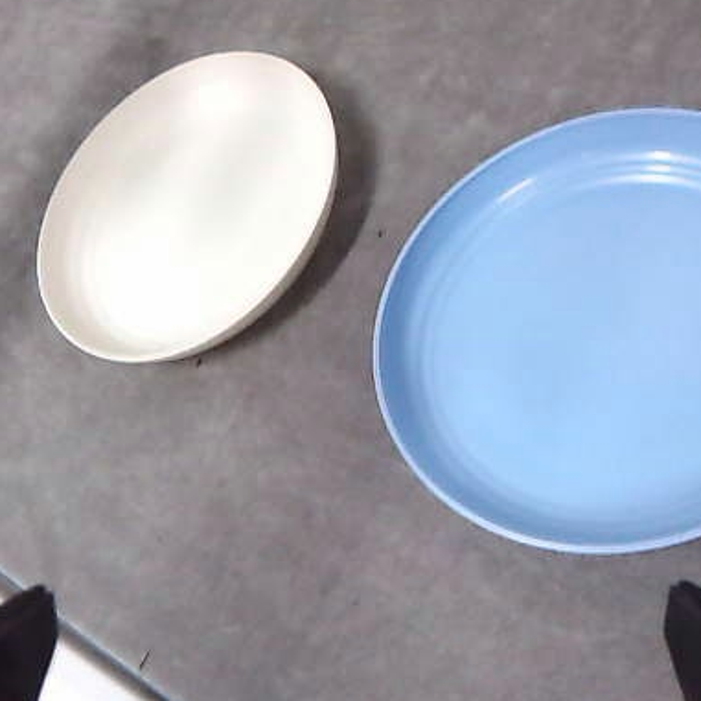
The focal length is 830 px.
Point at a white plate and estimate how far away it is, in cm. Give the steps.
Location: (192, 203)
Edges: (64, 336), (318, 83)
Size in the image = sqrt((318 - 64)^2 + (336 - 83)^2) = 359 px
Real size: about 20.0 cm
Depth = focal length * real size / size in the image = 830 * 20.0 / 359 = 46.2 cm
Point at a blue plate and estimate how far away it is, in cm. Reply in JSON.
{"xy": [620, 333], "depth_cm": 35.6}
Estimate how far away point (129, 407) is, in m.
0.469
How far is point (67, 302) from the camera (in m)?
0.487
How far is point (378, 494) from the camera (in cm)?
38.4
